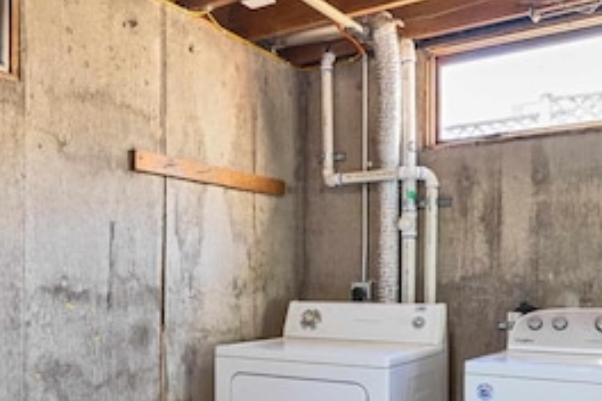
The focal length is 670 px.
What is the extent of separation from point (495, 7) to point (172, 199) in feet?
5.40

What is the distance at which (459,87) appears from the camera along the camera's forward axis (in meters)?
3.36

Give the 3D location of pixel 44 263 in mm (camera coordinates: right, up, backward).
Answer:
(-886, -222, -2267)

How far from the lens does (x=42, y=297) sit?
224 cm

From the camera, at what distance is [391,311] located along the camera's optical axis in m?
2.92

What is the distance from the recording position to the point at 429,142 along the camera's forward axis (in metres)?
3.31

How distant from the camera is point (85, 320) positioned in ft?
7.83

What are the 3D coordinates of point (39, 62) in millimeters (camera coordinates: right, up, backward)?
(-899, 462, -2338)

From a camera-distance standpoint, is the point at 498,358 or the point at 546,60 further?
the point at 546,60

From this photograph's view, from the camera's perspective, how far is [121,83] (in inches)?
104

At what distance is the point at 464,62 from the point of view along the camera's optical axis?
11.0ft

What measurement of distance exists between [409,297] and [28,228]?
174cm

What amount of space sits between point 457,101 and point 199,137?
1.26m

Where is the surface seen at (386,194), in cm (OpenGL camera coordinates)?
(40, 1, -321)

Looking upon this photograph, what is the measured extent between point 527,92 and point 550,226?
0.63 meters

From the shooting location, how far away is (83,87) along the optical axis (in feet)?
8.15

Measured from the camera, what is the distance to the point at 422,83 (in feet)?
11.1

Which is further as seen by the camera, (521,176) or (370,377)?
(521,176)

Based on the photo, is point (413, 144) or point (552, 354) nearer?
point (552, 354)

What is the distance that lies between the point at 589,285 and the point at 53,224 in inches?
84.7

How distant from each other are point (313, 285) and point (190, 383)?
3.14ft
